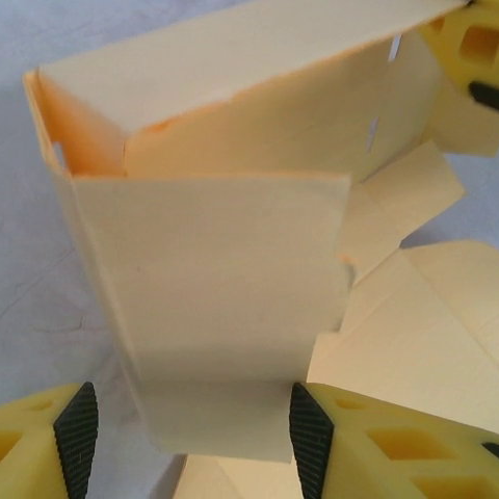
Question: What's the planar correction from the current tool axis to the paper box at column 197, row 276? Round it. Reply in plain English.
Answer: 0 centimeters to the right and 4 centimeters up, roughly.

